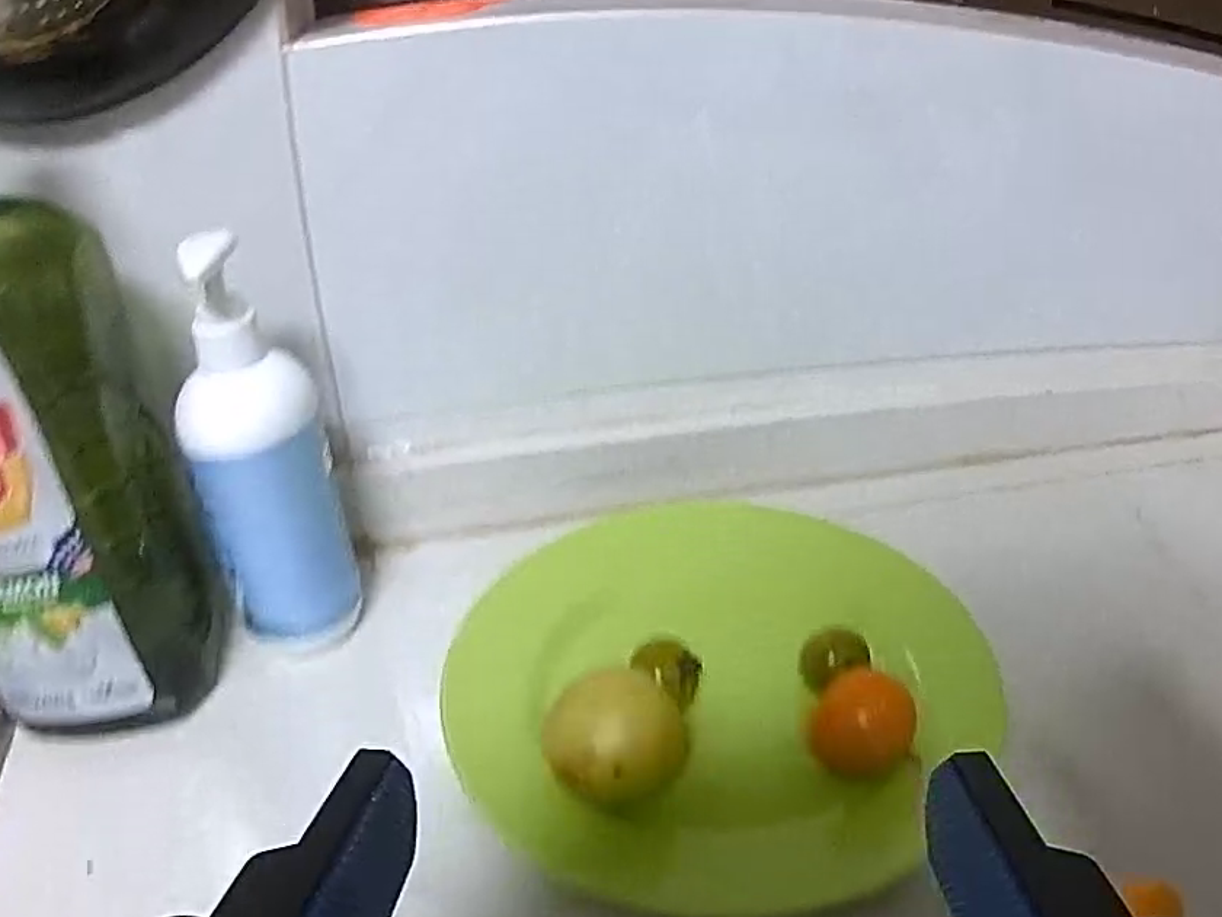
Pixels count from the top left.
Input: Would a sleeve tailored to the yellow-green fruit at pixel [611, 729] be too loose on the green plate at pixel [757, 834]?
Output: No
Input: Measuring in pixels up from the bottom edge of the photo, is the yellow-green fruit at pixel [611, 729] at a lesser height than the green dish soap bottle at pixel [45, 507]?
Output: Yes
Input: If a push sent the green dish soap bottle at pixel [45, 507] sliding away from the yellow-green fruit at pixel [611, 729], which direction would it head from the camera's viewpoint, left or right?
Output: Left
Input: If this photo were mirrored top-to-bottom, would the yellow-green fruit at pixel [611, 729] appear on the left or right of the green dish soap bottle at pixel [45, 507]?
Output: Right
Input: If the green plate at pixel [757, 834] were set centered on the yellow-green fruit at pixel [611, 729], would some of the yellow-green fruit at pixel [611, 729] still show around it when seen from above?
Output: No
